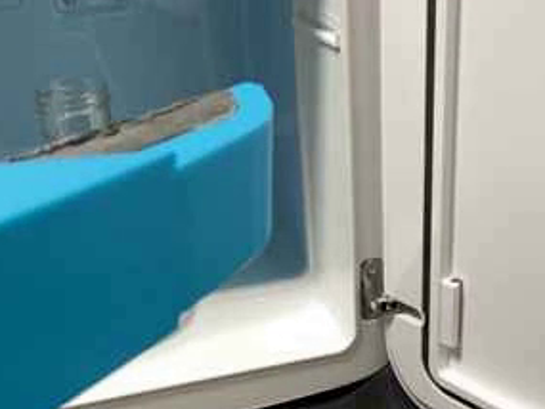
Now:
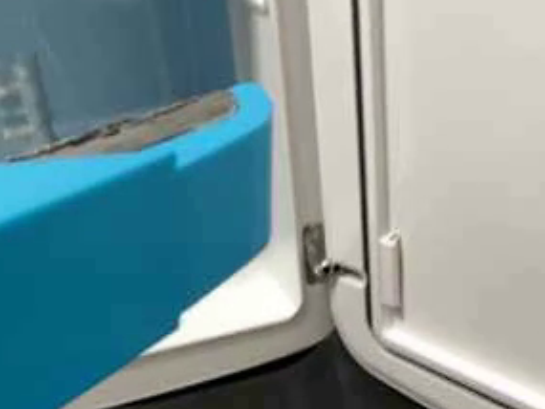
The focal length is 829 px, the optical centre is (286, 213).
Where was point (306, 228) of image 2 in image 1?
[365, 262]
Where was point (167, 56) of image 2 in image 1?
[222, 80]
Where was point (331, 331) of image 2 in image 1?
[385, 367]
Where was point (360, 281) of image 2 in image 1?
[418, 319]
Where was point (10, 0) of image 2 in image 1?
[74, 22]
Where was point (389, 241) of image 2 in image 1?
[451, 282]
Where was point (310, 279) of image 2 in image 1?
[366, 314]
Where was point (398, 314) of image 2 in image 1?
[456, 355]
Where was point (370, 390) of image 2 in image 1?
out of view
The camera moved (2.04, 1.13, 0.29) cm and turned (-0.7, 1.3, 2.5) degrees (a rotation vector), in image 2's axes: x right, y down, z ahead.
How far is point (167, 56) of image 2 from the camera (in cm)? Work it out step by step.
In image 1: (222, 80)
Lens distortion: small
With the camera's turn undone = (222, 80) rotated by (0.7, -1.3, -2.5) degrees = (197, 73)
Parallax in x = 197 − 167 = 30 px
Pixels from centre = 197 − 286 = -89 px
Depth = (focal length × move right − pixels from centre × move ahead) ÷ parallax = (829 × 2.04 − (-89) × 0.29) ÷ 30 = (1691.16 − (-25.81)) ÷ 30 = 1716.97 ÷ 30 = 57.2 cm
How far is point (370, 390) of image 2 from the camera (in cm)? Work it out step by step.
In image 1: out of view, so can't triangulate
Estimated depth ≈ 41.6 cm
